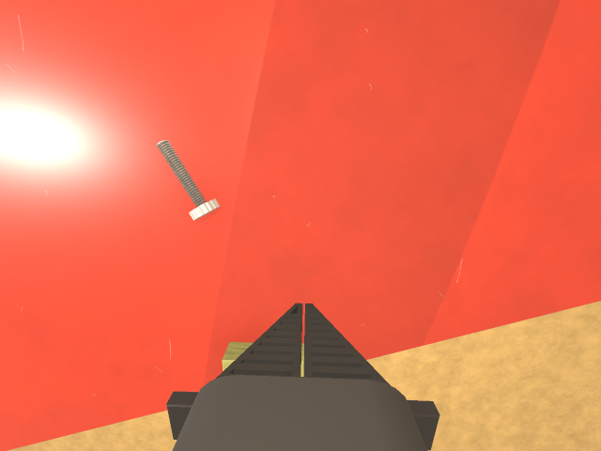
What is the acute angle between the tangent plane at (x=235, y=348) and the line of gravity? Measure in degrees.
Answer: 0
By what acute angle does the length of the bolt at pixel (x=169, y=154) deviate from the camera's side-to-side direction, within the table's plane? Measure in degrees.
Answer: 61
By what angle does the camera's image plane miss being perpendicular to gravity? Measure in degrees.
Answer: 12
